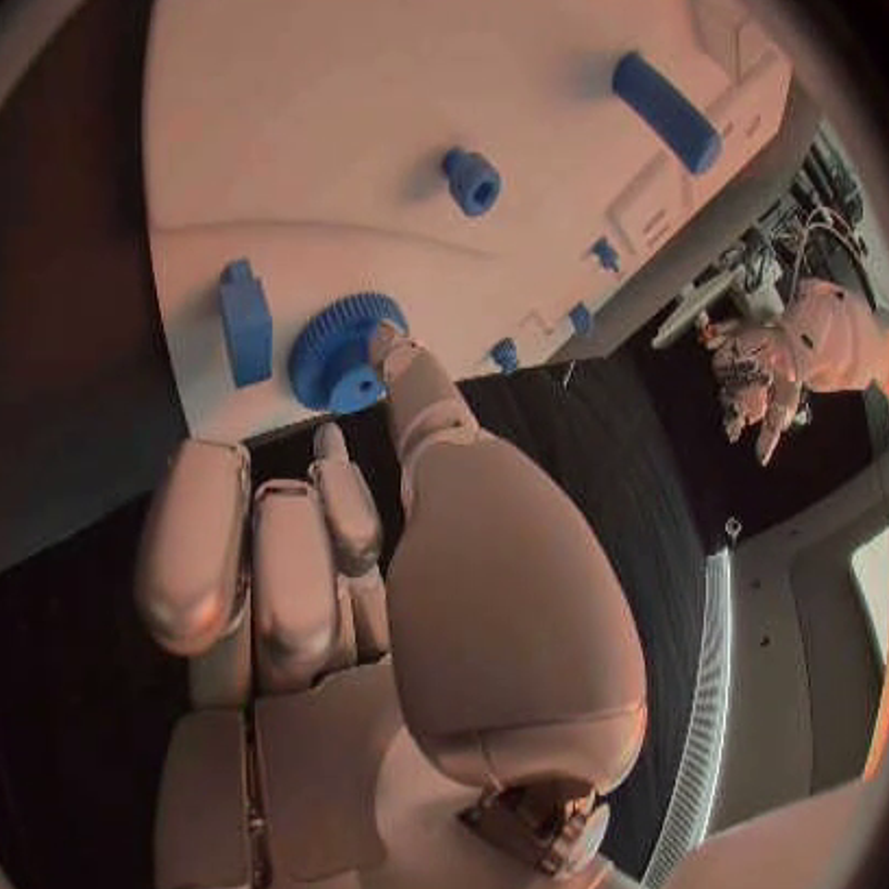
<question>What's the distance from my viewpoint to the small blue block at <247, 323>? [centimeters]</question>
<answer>Approximately 6.7 cm.</answer>
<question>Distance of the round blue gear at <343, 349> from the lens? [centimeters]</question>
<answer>Approximately 12.0 cm.</answer>
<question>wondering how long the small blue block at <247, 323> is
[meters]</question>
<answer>Approximately 0.032 m.</answer>
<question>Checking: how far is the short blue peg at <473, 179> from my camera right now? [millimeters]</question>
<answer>Approximately 60 mm.</answer>
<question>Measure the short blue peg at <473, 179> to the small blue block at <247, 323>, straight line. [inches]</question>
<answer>Approximately 2.7 in.</answer>
